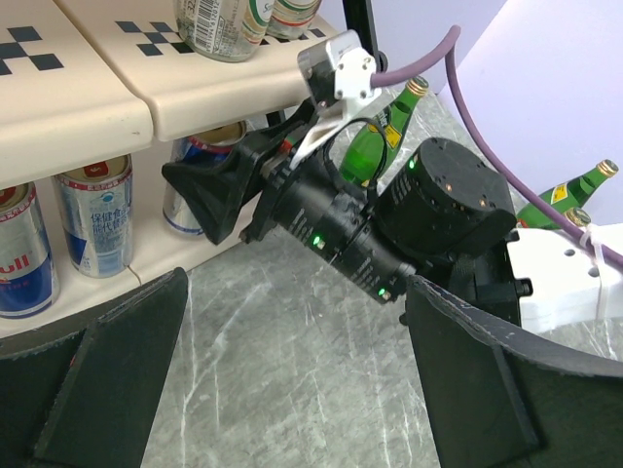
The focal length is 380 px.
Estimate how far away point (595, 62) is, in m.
0.692
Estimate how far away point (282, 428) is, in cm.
36.0
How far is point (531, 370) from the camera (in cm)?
6.5
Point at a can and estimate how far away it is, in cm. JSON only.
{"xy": [93, 194], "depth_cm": 25.6}
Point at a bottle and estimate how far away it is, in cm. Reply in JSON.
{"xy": [362, 158], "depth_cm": 55.8}
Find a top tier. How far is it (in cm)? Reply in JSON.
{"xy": [193, 93], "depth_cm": 23.1}
